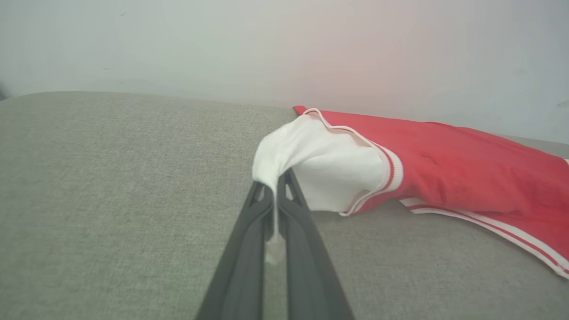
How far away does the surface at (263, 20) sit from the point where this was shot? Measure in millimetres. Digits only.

407

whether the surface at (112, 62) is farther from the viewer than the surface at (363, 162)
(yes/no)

Yes.

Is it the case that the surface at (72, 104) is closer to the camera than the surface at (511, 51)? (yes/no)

Yes.

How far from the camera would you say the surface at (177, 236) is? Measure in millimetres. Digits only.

165

